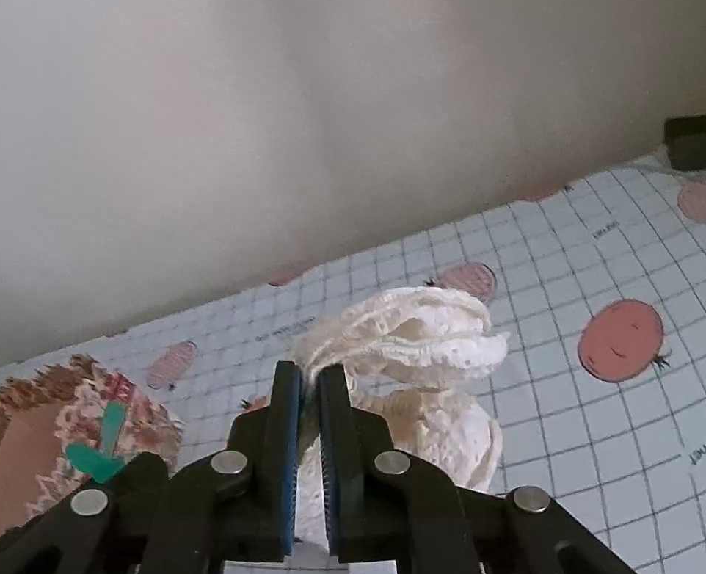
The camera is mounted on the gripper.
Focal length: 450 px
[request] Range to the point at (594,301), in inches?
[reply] 12.5in, roughly.
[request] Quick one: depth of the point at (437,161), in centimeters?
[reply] Close to 47.6cm.
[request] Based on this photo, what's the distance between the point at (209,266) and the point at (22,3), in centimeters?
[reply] I get 42.6cm.
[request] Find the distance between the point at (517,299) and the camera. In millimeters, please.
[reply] Roughly 353mm from the viewpoint.
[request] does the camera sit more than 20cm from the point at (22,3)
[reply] Yep.
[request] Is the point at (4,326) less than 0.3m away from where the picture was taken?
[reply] Nope.
